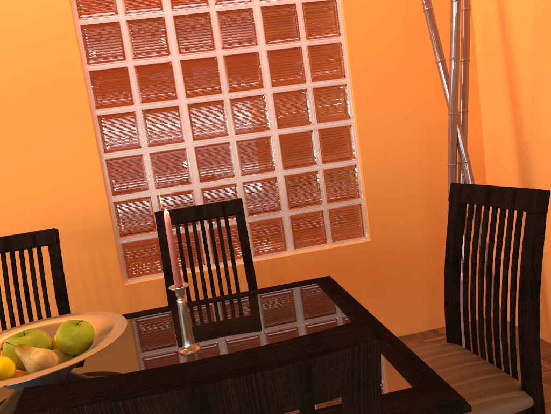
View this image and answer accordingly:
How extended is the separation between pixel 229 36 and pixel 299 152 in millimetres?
559

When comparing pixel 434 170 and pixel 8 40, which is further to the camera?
pixel 434 170

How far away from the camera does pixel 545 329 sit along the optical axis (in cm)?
196

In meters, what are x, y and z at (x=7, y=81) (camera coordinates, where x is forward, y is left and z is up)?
(1.83, 1.03, 0.48)

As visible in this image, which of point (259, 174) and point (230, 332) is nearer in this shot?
point (230, 332)

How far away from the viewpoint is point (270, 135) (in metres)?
2.03

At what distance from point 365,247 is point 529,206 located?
4.03 feet

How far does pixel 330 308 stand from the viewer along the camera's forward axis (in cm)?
108

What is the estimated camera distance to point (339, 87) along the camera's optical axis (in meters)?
2.06

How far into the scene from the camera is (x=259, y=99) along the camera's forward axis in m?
2.01

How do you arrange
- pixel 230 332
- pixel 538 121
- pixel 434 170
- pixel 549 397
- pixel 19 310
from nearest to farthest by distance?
pixel 230 332, pixel 19 310, pixel 549 397, pixel 538 121, pixel 434 170

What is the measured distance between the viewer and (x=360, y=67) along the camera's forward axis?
2051mm

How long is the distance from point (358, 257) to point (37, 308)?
1.30m

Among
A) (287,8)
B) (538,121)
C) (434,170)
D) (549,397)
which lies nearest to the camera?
(549,397)

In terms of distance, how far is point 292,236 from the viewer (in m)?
2.09

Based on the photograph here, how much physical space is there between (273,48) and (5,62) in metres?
1.05

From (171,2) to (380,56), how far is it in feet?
2.94

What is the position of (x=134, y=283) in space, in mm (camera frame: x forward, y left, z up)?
(1995, 588, -320)

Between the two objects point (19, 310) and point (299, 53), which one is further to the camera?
point (299, 53)

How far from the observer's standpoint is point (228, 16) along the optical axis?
1.96m

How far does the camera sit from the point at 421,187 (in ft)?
7.07

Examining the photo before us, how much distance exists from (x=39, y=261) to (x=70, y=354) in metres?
0.64

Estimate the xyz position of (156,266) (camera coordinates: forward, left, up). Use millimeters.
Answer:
(2015, 503, -251)
